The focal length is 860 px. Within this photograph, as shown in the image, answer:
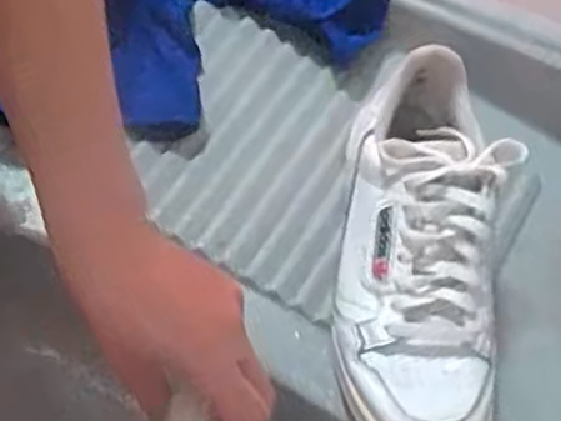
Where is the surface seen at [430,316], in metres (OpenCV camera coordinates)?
(0.089, 0.063, 0.500)

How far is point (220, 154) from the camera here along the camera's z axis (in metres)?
0.61

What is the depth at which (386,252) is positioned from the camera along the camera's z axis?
1.675 ft

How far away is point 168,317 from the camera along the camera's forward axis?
42.8 centimetres

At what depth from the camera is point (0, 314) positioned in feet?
2.04

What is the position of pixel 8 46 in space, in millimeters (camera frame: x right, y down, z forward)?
(-125, -74, 412)

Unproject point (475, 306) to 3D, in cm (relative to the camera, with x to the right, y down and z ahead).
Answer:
(11.5, 5.7, 49.8)

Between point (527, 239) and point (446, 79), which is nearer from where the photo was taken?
point (446, 79)

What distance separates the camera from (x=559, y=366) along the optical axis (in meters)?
0.57

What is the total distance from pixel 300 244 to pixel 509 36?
224 millimetres

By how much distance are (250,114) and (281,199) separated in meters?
0.07

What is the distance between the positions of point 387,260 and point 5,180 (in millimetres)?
260

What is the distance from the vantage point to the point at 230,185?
0.60 metres

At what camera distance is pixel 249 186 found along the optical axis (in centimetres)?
60.4

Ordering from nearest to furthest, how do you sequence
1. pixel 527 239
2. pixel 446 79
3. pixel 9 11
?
1. pixel 9 11
2. pixel 446 79
3. pixel 527 239

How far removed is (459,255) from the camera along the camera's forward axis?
19.80 inches

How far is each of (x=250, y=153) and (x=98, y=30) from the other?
0.20 meters

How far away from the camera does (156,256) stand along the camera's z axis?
0.44 metres

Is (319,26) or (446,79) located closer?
(446,79)

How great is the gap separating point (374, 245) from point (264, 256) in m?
0.09

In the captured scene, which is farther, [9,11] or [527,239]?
[527,239]

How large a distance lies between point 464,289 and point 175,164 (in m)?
0.22

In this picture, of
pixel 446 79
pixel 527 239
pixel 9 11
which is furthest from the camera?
pixel 527 239
